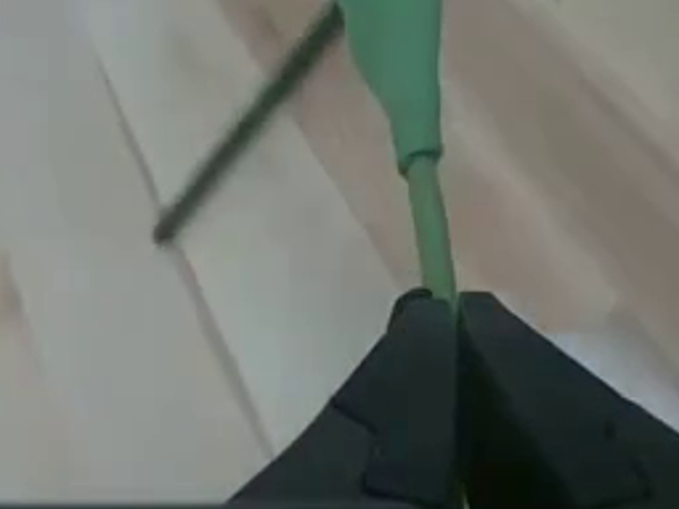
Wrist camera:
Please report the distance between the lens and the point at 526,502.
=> About 7.5 cm.
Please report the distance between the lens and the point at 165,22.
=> About 28.4 cm.
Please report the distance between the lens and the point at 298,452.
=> About 6.8 cm.
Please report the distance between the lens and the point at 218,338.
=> About 21.3 cm.
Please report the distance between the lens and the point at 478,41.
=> About 25.7 cm.
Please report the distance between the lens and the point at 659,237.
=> About 20.9 cm.
